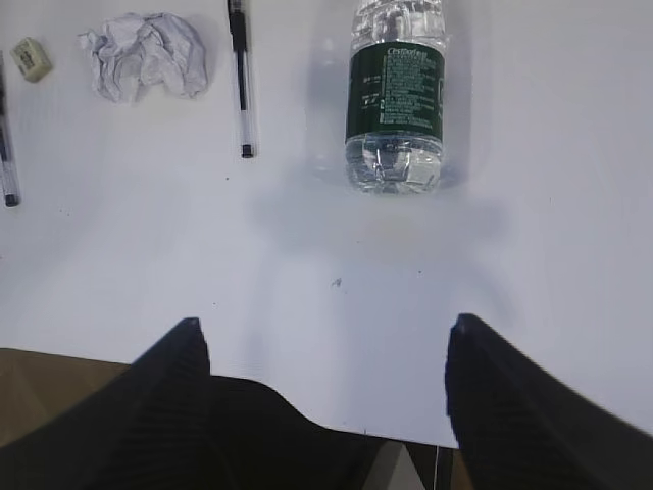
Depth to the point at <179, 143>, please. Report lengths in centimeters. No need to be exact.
39 cm
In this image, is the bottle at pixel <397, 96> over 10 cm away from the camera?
Yes
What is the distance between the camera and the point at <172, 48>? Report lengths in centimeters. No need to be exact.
36 cm
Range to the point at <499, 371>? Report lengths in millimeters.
90 mm
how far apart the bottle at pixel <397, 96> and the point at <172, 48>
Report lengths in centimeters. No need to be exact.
18 cm
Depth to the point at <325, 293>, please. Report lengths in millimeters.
347 mm
